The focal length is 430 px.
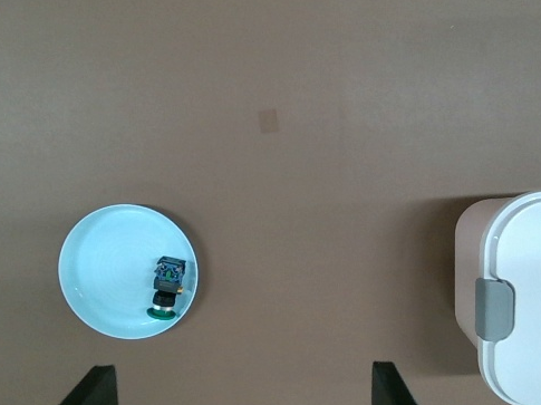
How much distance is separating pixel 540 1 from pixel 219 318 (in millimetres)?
590

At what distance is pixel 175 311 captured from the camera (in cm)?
58.0

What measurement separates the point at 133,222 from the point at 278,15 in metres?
0.328

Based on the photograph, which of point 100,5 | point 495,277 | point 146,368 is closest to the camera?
point 495,277

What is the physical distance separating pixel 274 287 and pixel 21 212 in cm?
35.5

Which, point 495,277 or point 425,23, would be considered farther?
point 425,23

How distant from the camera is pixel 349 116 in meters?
0.563

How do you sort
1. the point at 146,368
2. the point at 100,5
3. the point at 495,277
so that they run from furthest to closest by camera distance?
1. the point at 146,368
2. the point at 100,5
3. the point at 495,277

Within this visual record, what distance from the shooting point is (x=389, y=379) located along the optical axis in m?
0.131

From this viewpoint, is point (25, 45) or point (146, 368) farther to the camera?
point (146, 368)

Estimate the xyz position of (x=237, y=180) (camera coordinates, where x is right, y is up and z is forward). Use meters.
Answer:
(-0.044, 0.029, 0.573)

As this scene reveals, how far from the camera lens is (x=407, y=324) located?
23.42 inches

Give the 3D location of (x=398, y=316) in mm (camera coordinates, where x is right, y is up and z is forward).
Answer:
(178, -158, 594)

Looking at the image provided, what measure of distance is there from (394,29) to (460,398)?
51.7 centimetres

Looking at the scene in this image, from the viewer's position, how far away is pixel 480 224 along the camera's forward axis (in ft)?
1.502

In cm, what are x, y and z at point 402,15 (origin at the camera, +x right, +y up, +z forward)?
(16.8, 23.8, 54.9)

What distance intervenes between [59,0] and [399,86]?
0.447 metres

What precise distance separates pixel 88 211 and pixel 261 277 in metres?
0.248

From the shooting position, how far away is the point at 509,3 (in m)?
0.547

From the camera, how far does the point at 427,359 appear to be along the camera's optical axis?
601mm

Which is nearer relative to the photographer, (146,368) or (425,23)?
(425,23)

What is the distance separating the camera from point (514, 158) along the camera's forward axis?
0.569 meters

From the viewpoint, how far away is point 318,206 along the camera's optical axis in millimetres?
577
